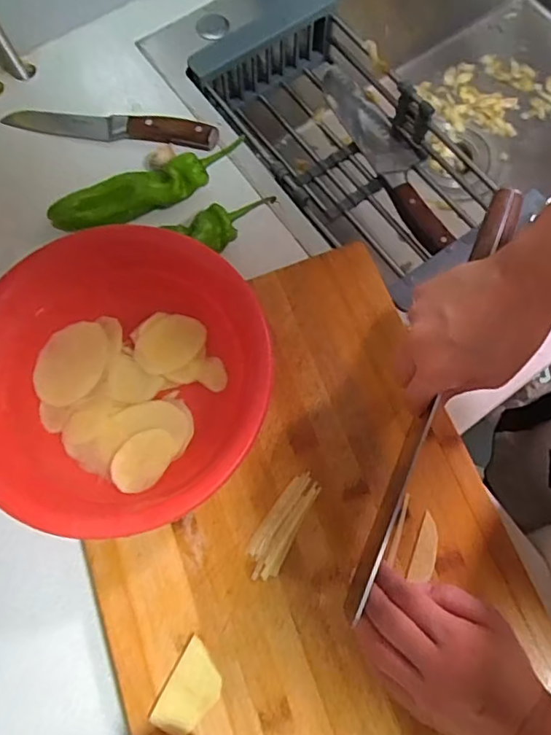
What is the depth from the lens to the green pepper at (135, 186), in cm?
51.7
